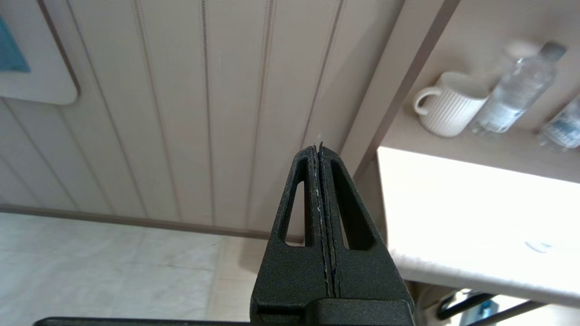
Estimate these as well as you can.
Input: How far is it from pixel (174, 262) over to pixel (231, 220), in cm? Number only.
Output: 25.8
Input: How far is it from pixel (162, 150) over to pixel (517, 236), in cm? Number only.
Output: 86.2
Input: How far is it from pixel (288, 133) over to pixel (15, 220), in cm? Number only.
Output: 114.7
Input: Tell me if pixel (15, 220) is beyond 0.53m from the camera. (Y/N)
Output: Y
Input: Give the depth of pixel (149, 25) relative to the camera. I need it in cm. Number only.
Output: 59.2
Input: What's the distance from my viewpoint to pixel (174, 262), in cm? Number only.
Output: 110.6
